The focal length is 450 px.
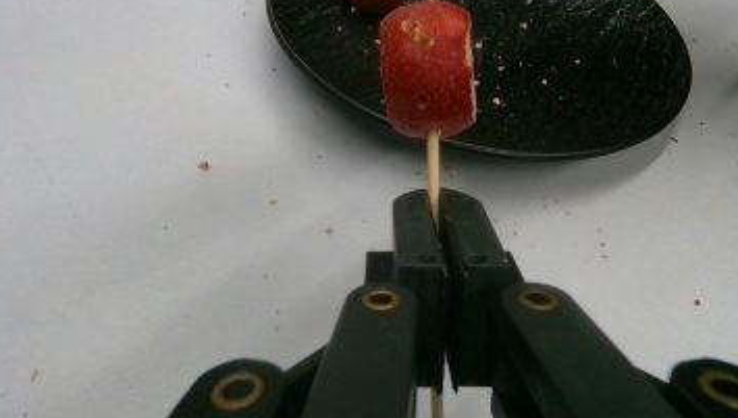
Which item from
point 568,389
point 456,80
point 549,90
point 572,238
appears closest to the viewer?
point 568,389

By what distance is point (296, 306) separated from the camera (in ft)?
0.48

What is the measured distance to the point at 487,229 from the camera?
0.283ft

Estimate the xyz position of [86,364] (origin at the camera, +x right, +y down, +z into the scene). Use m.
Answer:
(-0.080, 0.044, 0.131)

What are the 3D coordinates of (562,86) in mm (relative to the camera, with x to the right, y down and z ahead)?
(91, -58, 208)

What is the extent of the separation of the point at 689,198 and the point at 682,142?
3.7cm

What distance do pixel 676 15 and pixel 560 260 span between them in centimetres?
22.5

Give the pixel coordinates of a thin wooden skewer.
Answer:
(429, 154)

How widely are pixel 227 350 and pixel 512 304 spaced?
0.317 feet

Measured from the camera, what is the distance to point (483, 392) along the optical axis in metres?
0.13

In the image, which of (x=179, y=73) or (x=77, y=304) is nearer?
(x=77, y=304)

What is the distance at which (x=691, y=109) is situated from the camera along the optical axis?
0.733 ft

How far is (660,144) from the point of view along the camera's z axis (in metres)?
0.20

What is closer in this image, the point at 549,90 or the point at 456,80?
the point at 456,80

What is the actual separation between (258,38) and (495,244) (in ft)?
0.62

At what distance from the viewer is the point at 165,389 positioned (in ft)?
0.42

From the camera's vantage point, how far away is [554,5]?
0.25 m

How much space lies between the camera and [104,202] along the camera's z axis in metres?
0.16
